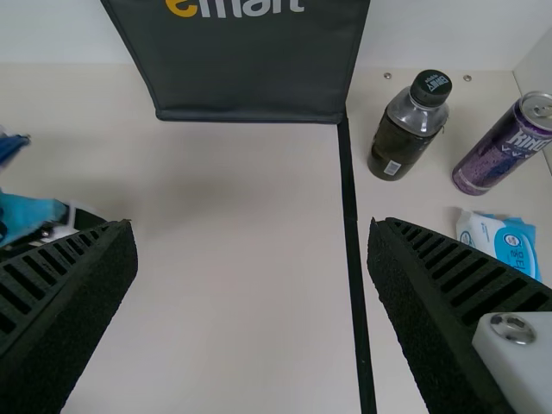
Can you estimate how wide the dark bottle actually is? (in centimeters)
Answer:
6.9
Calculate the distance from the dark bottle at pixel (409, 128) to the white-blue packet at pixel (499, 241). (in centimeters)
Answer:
17.5
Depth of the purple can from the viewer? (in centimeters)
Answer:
39.2
